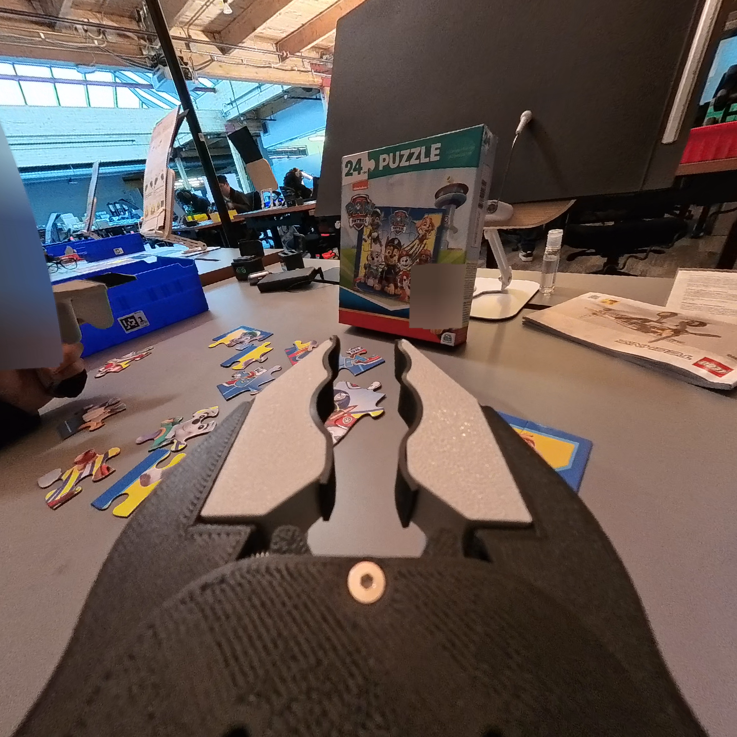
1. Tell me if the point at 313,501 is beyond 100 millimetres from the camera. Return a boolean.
false
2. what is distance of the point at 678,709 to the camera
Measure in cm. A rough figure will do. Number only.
4
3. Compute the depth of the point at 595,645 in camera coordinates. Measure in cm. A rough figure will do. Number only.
4
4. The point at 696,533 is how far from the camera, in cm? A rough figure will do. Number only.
17
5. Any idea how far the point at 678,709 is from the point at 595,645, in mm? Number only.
12
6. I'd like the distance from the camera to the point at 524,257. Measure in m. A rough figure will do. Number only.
3.00
